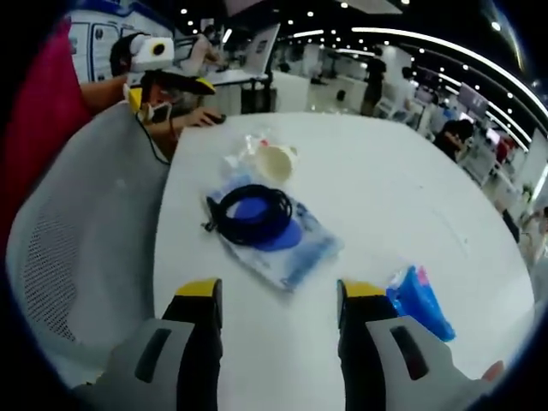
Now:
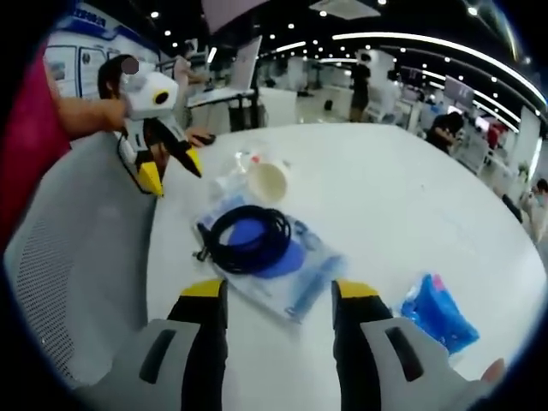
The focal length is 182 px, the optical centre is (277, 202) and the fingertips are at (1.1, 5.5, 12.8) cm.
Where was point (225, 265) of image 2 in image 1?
[230, 236]
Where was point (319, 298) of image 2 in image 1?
[311, 273]
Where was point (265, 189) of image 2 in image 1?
[271, 171]
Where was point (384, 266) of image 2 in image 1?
[375, 253]
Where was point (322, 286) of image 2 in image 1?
[315, 263]
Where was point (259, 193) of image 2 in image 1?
[266, 174]
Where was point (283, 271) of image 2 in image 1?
[282, 246]
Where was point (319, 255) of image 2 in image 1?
[316, 236]
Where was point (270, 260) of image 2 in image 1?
[270, 235]
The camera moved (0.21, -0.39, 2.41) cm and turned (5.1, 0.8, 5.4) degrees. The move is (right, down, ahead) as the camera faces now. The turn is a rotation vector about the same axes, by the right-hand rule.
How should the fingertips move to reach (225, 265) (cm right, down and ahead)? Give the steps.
In image 1: (230, 236)
Lens distortion: small
Without the rotation = (230, 236) rotated by (-5.1, -0.8, -5.4) degrees = (230, 258)
Disparity in y = 258 - 265 = -7 px, too small to triangulate
Estimated depth ~ 19.9 cm
Right of the camera ~ -6.1 cm
Down from the camera ~ 7.4 cm
Offset = (right, down, depth) - fingertips = (-6.1, 7.4, 19.9) - (1.1, 5.5, 12.8) = (-7.2, 1.9, 7.1) cm
Between the fingers? no
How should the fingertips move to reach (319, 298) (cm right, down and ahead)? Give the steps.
In image 1: (311, 273)
Lens distortion: too large to triangulate
Estimated depth ~ 17.9 cm
Right of the camera ~ 4.6 cm
Down from the camera ~ 10.7 cm
Offset = (right, down, depth) - fingertips = (4.6, 10.7, 17.9) - (1.1, 5.5, 12.8) = (3.5, 5.2, 5.1) cm
Between the fingers? no
